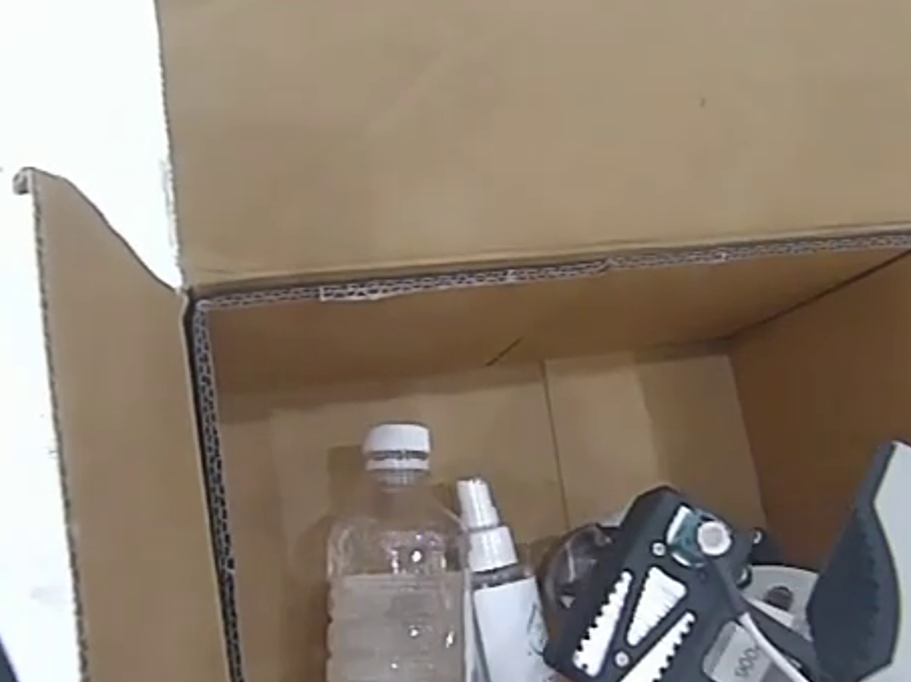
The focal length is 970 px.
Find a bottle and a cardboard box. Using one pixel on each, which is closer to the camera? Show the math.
Bottle: pixel (399, 556), depth ≈ 41.6 cm
Cardboard box: pixel (604, 180), depth ≈ 32.4 cm
Compare the depths: 32.4 < 41.6
Closer to the camera: cardboard box
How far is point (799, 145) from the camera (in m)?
0.337
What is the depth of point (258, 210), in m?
0.299
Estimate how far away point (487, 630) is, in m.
0.438
